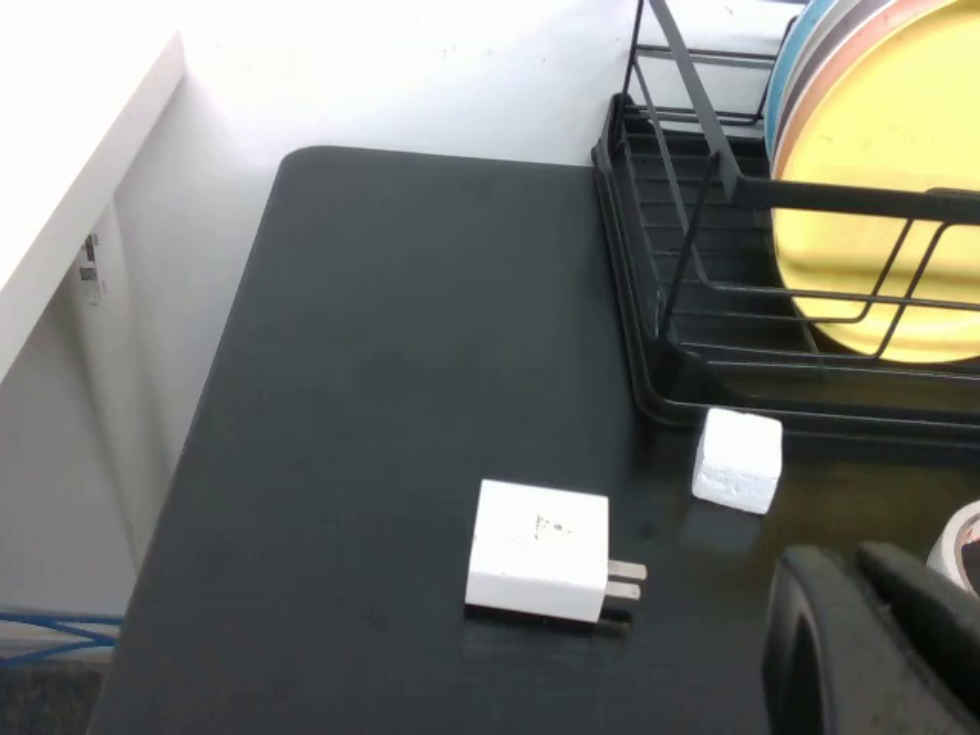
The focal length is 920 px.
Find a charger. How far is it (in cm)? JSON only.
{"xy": [539, 555], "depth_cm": 36.2}
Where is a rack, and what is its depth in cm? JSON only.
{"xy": [715, 333], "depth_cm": 51.5}
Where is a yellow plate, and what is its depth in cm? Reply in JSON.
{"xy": [896, 126], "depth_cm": 45.4}
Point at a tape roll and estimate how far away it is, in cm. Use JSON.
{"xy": [960, 532], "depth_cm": 40.5}
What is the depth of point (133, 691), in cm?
33.6
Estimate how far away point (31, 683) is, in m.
1.155
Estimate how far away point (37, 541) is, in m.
0.947
